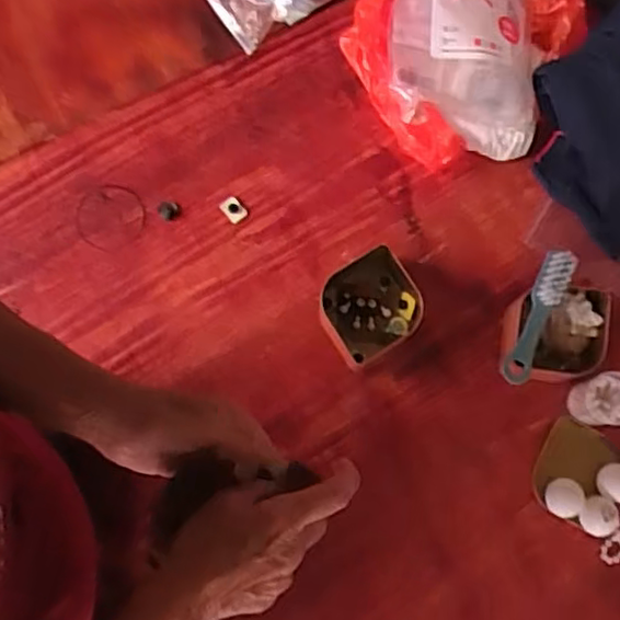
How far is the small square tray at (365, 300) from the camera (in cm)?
78.6
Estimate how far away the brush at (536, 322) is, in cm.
74.7
